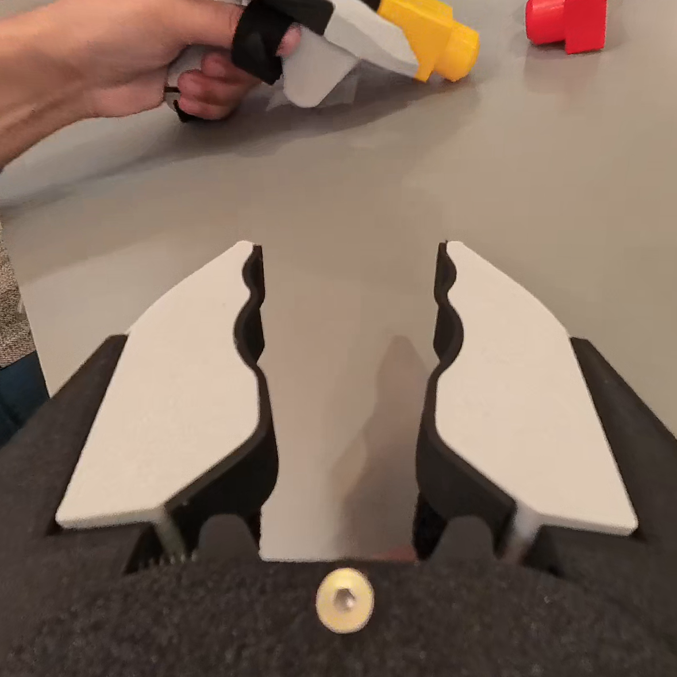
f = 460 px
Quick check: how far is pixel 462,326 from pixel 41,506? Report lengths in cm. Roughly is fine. 7 cm
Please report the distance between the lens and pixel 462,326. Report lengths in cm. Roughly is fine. 9 cm
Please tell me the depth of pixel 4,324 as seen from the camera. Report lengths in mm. 1343 mm
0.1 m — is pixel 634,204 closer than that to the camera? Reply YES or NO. NO
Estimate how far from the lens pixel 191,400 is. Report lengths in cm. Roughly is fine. 8 cm
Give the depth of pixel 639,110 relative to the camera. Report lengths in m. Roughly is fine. 0.20 m
